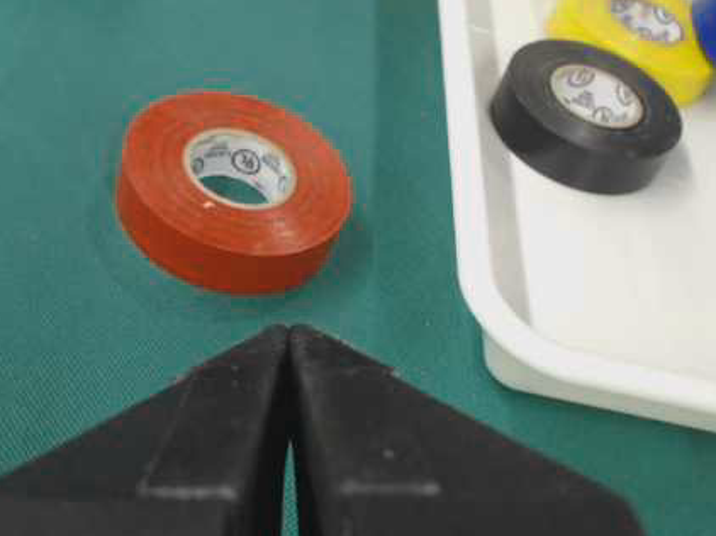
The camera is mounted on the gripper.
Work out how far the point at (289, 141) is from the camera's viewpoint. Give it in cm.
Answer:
35.9cm.
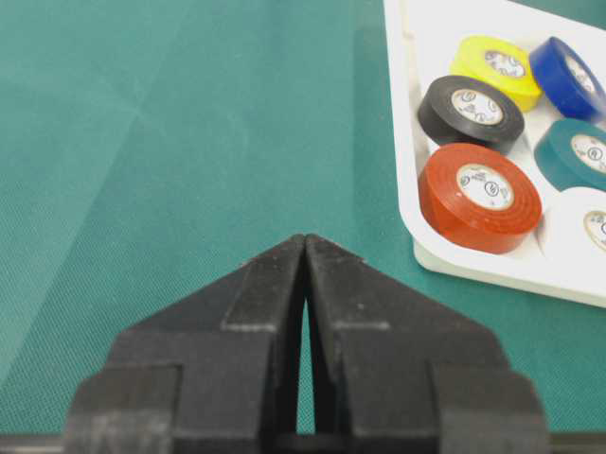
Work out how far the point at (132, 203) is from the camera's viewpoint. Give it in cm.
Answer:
32.2cm.
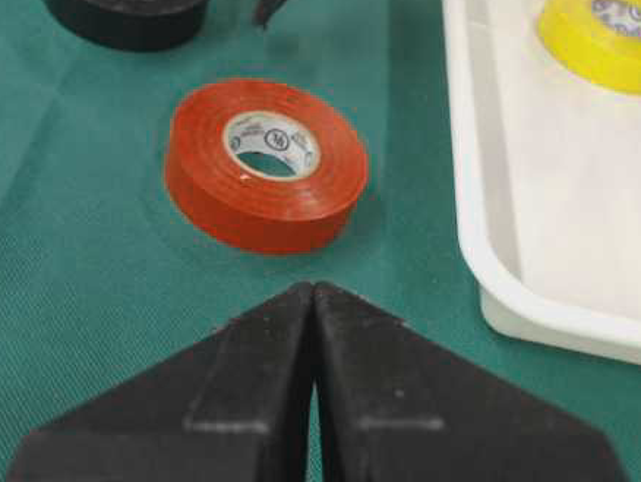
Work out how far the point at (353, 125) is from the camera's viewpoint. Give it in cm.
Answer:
40.7cm.
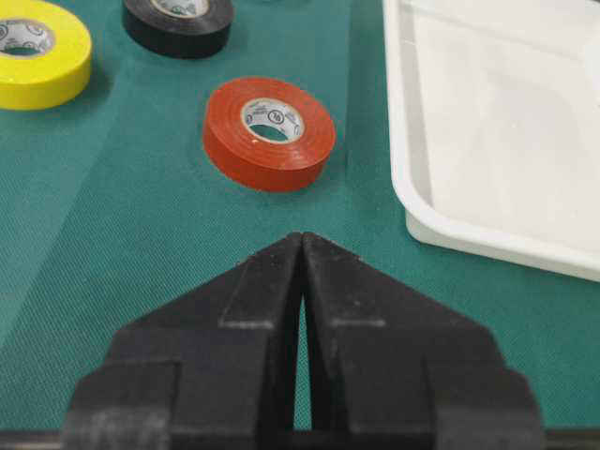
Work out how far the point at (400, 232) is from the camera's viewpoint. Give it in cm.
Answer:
34.4cm.
